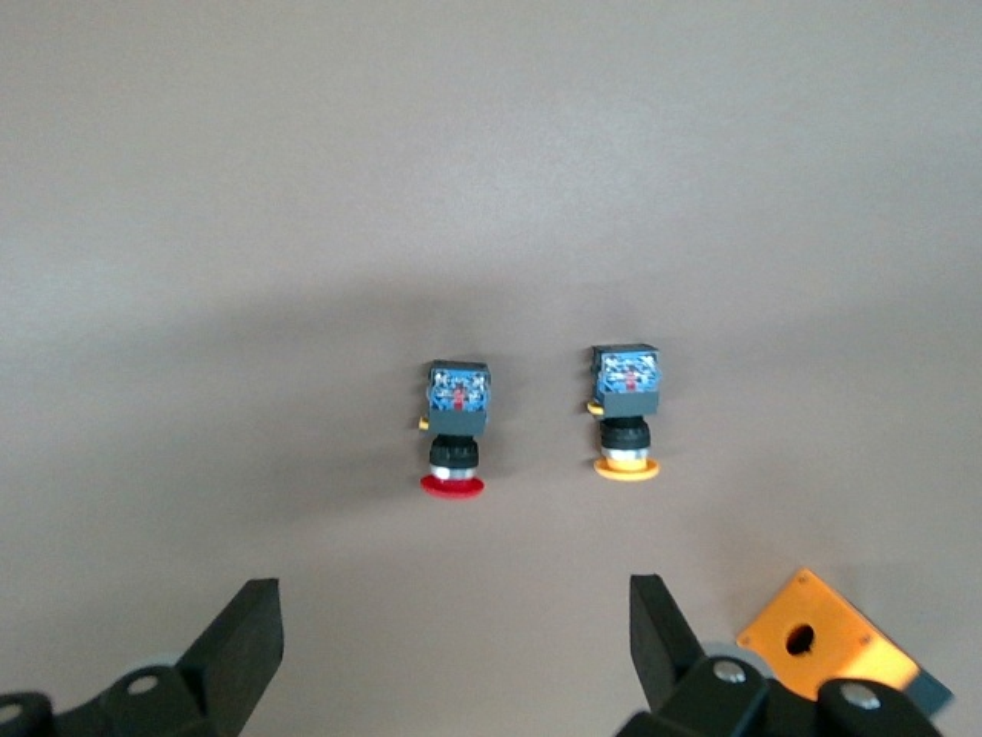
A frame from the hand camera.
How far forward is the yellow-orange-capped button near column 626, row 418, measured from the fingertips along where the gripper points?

Close to 0.183 m.

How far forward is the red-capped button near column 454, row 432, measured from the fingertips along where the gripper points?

Close to 0.177 m.

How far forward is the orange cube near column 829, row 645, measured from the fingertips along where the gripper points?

Close to 0.169 m.

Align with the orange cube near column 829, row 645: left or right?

Easy: right.

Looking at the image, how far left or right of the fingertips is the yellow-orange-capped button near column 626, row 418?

It's 0.089 m to the right.

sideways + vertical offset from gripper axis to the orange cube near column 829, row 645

Move 0.210 m to the right and 0.123 m down.

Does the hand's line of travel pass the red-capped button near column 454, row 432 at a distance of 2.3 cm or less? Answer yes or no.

Yes.

